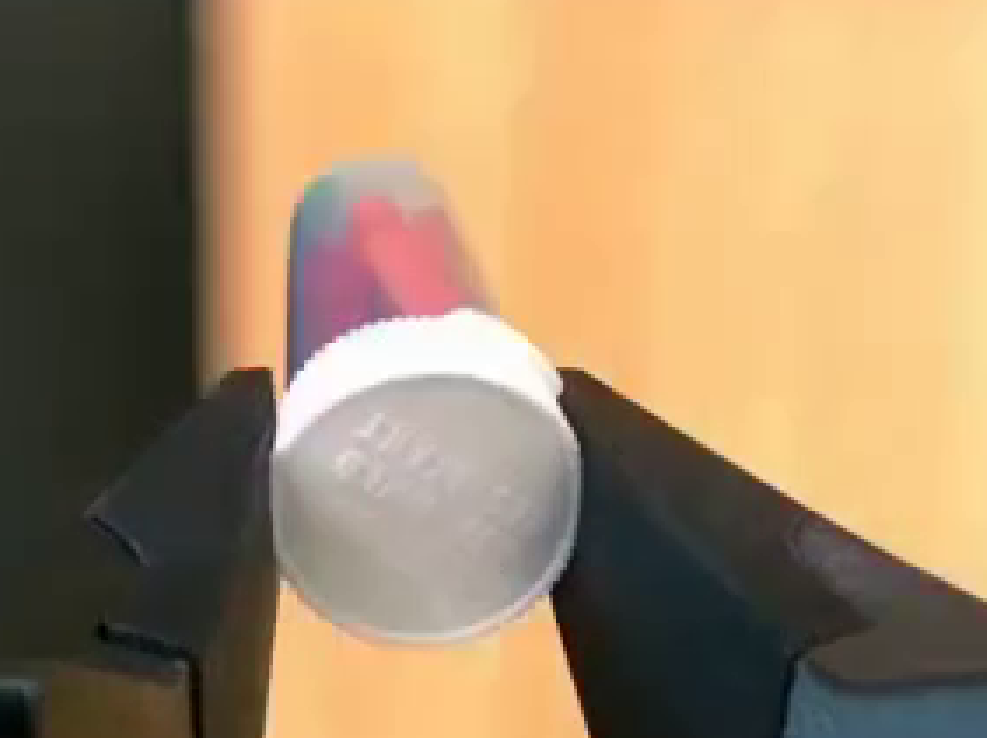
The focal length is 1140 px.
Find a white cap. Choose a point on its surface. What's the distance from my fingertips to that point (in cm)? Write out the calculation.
Where the fingertips would meet: pixel (439, 439), depth ≈ 10.9 cm
White cap: pixel (428, 449), depth ≈ 8.7 cm
Ahead = object depth − fingertip depth = 8.7 − 10.9 = -2.2 cm
Right of the fingertips ≈ -0.3 cm
Down from the fingertips ≈ -0.3 cm
Distance = √(ahead² + right² + down²) = √((-2.2)² + (-0.3)² + (-0.3)²) = 2.2 cm
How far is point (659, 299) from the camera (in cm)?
21.9
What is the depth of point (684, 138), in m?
0.215
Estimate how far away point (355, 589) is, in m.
0.090
